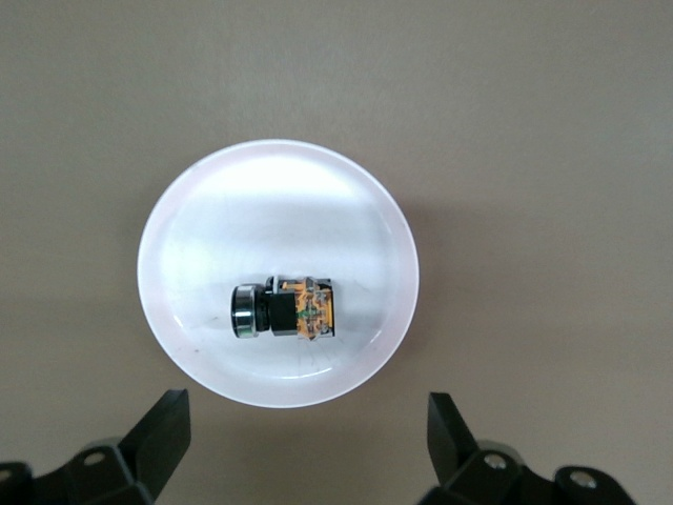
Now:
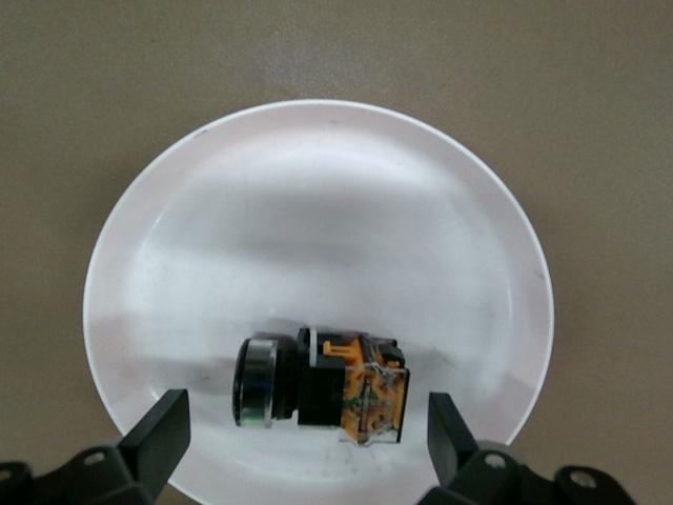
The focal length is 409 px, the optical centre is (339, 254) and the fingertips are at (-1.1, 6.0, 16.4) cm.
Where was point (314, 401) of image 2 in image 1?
[279, 315]
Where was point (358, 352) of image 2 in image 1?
[303, 285]
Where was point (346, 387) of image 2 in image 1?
[297, 304]
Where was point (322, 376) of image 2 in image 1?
[281, 298]
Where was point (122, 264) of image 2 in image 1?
[156, 252]
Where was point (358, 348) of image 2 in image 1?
[304, 284]
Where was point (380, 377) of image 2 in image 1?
[316, 296]
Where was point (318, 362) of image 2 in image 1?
[278, 291]
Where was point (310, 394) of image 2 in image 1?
[276, 310]
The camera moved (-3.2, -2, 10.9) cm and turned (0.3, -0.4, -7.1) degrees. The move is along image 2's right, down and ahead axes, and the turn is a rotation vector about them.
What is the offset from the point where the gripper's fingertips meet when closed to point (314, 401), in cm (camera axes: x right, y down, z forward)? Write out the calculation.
Same point in image 1: (279, 315)
Lens distortion: small
Corrected for the turn = (279, 315) rotated by (-0.3, 0.4, 7.1) degrees = (275, 309)
Disparity in y = 309 − 401 = -92 px
Pixels from centre = 309 − 254 = 55 px
Depth = (focal length × move down − pixels from centre × move ahead) ÷ disparity = (409 × (-2) − 55 × 10.9) ÷ (-92) = (-818 − 599.5) ÷ (-92) = -1417.5 ÷ (-92) = 15.4 cm
Right of the camera = (x − centre x) × depth ÷ focal length = (314 − 339) × 15.4 ÷ 409 = -0.9 cm
Down from the camera = (y − centre y) × depth ÷ focal length = (401 − 254) × 15.4 ÷ 409 = 5.5 cm
From the fingertips = (right, down, depth) − fingertips = (-0.9, 5.5, 15.4) − (-1.1, 6.0, 16.4) = (0.2, -0.5, -1.0) cm
Between the fingers? yes
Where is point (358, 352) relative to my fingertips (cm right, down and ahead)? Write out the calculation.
Same point in image 1: (303, 285)
Lens distortion: small
Corrected for the turn = (303, 285) rotated by (-0.3, 0.4, 7.1) degrees = (302, 283)
Disparity in y = 283 − 352 = -69 px
Pixels from centre = 283 − 254 = 29 px
Depth = (focal length × move down − pixels from centre × move ahead) ÷ disparity = (409 × (-2) − 29 × 10.9) ÷ (-69) = (-818 − 316.1) ÷ (-69) = -1134.1 ÷ (-69) = 16.4 cm
Right of the camera = (x − centre x) × depth ÷ focal length = (358 − 339) × 16.4 ÷ 409 = 0.8 cm
Down from the camera = (y − centre y) × depth ÷ focal length = (352 − 254) × 16.4 ÷ 409 = 3.9 cm
From the fingertips = (right, down, depth) − fingertips = (0.8, 3.9, 16.4) − (-1.1, 6.0, 16.4) = (1.9, -2.1, 0.0) cm
Between the fingers? no
